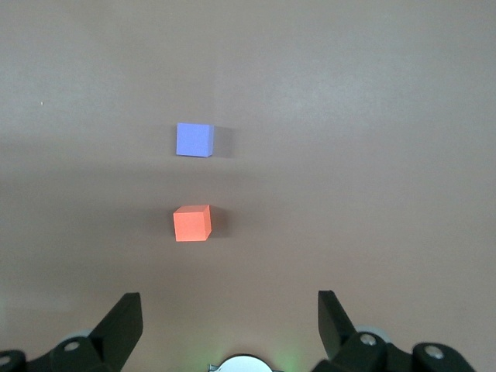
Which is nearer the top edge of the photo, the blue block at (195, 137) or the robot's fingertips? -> The blue block at (195, 137).
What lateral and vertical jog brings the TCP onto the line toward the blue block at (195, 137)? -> Left 0.09 meters / up 0.11 meters.
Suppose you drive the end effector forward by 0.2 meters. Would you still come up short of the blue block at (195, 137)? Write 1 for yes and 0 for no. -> 1
